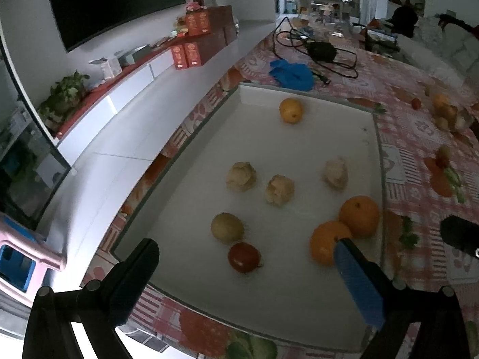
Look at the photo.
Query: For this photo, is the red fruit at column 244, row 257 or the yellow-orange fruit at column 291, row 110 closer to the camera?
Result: The red fruit, I think.
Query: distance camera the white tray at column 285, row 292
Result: Maybe 5.7 inches.
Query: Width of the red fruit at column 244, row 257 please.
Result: About 0.9 inches.
